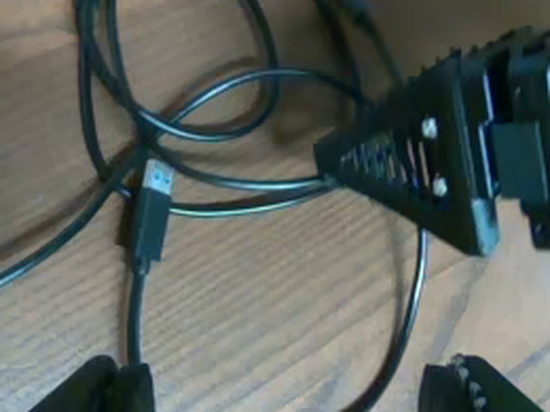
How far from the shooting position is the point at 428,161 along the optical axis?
23.7 cm

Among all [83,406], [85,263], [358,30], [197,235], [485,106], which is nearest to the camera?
[83,406]

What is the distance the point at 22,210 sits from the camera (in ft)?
0.869

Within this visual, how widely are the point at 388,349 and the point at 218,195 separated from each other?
106 mm

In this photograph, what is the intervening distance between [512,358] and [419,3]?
0.642 feet

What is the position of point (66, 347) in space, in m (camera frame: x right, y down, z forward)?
(-0.078, 0.052, 0.263)

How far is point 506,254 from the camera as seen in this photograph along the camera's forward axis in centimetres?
36.4

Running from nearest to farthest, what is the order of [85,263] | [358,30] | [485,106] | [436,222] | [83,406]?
1. [83,406]
2. [485,106]
3. [436,222]
4. [85,263]
5. [358,30]

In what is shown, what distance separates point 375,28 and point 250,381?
0.623 feet

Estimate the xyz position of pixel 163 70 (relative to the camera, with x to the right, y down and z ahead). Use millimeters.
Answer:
(-49, -60, 301)

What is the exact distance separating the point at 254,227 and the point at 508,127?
0.127m

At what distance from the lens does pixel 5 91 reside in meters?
0.270

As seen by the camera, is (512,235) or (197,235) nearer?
(197,235)

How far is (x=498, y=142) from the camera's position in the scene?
218 mm

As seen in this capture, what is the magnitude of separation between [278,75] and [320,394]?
0.475 feet

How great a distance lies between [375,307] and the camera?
0.324 m

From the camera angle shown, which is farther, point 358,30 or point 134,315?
point 358,30

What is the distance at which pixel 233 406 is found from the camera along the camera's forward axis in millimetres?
286

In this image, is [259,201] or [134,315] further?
[259,201]

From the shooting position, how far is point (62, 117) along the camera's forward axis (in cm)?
27.8

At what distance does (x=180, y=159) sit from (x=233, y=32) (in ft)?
0.226

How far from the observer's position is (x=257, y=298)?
299 mm

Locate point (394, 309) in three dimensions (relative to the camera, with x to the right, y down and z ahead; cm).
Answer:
(5.6, 4.8, 32.8)
